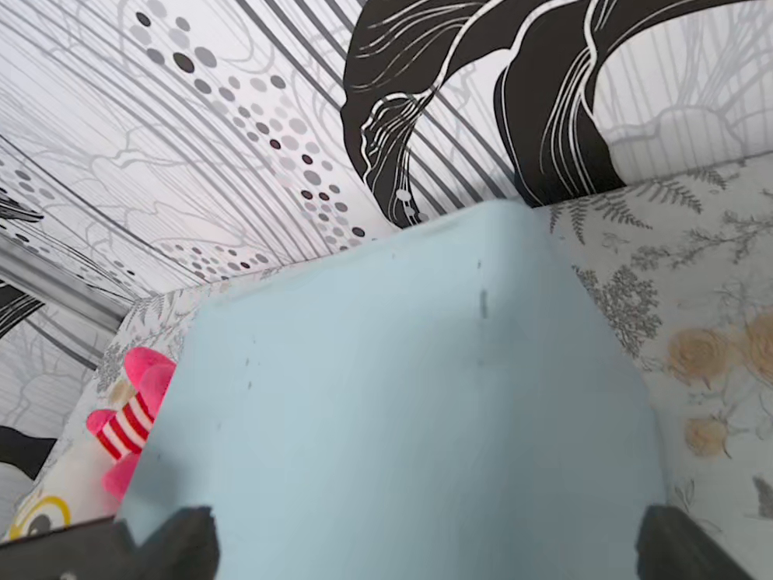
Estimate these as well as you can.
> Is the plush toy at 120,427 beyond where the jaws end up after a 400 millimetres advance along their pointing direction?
no
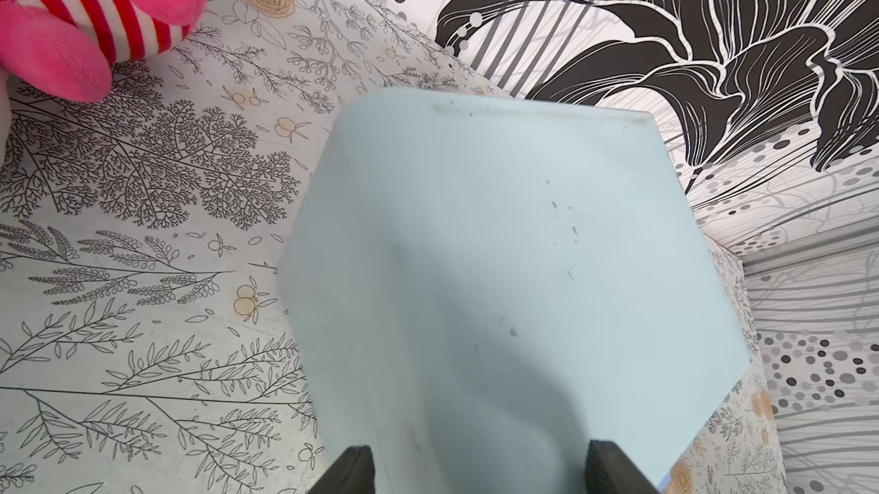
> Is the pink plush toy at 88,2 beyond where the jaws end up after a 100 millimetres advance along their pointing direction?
yes
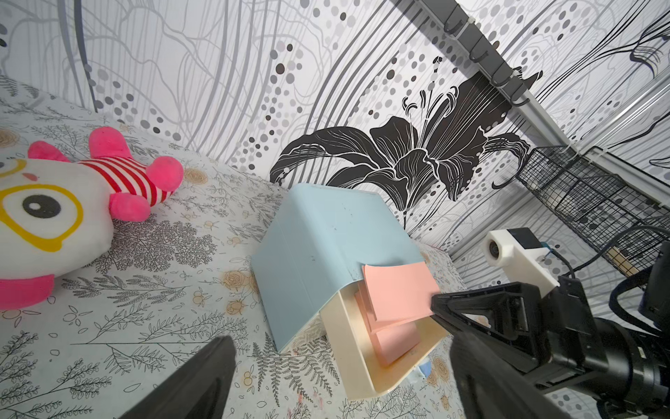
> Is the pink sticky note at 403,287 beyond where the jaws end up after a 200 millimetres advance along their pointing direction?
no
